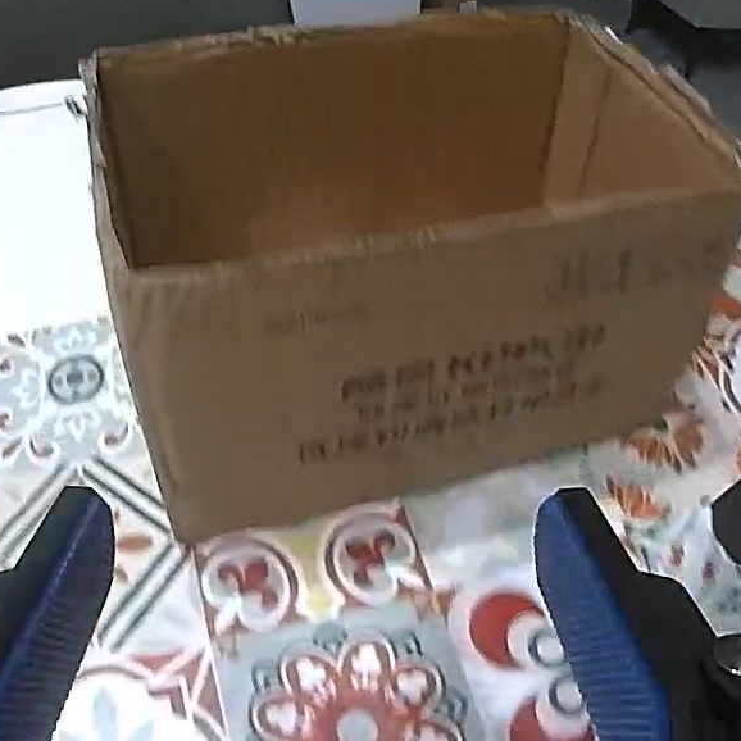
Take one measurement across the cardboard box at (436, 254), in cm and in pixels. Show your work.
Real size ≈ 20.0 cm
Endpoints: (393, 25), (478, 472)
Apparent size = sqrt((478 - 393)^2 + (472 - 25)^2) = 455 px
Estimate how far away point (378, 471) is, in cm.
31.1
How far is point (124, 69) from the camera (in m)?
0.314
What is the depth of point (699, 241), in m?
0.264
